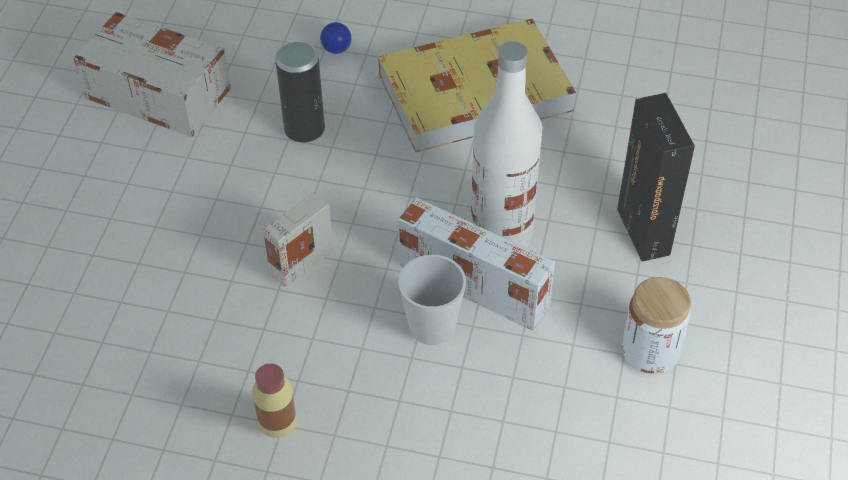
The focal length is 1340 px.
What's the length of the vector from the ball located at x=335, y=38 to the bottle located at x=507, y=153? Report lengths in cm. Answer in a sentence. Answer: The distance separating the ball located at x=335, y=38 and the bottle located at x=507, y=153 is roughly 43 centimeters.
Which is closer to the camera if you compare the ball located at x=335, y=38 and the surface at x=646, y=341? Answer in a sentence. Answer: Between the ball located at x=335, y=38 and the surface at x=646, y=341, the one that comes first in depth is the surface at x=646, y=341.
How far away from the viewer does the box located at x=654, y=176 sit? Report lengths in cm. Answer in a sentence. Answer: Relative to the camera, the box located at x=654, y=176 sits at a depth of 150 centimeters.
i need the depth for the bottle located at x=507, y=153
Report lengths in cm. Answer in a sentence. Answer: The bottle located at x=507, y=153 lies at roughly 147 centimeters from the camera.
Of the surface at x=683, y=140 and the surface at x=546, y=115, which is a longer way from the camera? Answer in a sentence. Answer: From the camera's viewpoint, the farther of the surface at x=683, y=140 and the surface at x=546, y=115 is the surface at x=546, y=115.
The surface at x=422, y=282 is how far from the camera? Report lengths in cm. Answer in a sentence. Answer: The range from the camera to the surface at x=422, y=282 is 153 centimeters.
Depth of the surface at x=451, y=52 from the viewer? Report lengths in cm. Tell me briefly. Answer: The scene depth at the surface at x=451, y=52 is 178 centimeters.
